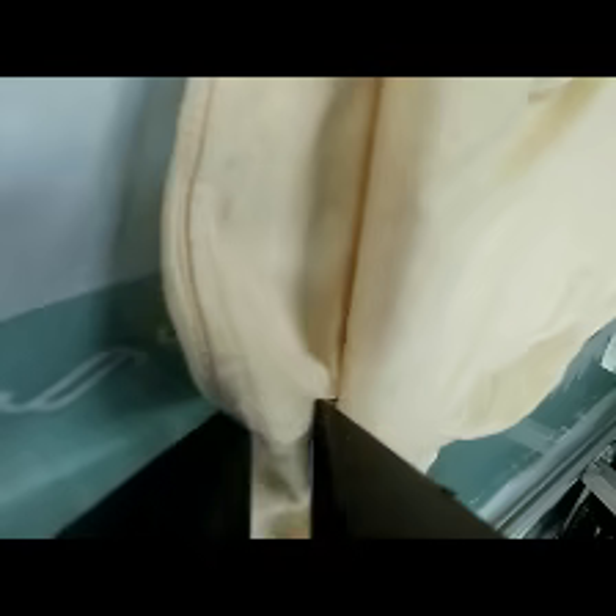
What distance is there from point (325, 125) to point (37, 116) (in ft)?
0.178

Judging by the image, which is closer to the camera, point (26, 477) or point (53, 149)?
point (53, 149)

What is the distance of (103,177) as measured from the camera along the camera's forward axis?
104 mm

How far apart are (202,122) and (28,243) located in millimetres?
34

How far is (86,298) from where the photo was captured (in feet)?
0.375

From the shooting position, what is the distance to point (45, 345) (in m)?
0.114

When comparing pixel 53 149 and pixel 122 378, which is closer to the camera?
pixel 53 149

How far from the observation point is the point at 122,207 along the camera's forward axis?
109 mm

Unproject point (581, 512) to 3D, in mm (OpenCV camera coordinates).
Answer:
(280, 185, 627)

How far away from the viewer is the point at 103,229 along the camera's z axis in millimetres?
109

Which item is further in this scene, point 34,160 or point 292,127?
point 292,127

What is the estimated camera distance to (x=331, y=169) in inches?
5.22

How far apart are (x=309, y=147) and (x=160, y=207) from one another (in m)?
0.031

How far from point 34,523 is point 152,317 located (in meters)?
0.051

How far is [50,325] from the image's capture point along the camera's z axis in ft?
0.370

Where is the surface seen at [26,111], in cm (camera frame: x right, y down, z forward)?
(-3.6, -2.8, 9.0)

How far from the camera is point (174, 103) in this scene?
10.5 centimetres

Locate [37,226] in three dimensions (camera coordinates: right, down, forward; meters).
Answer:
(-0.038, -0.014, 0.101)

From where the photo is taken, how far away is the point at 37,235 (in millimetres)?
102

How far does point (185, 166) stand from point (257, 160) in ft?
0.048
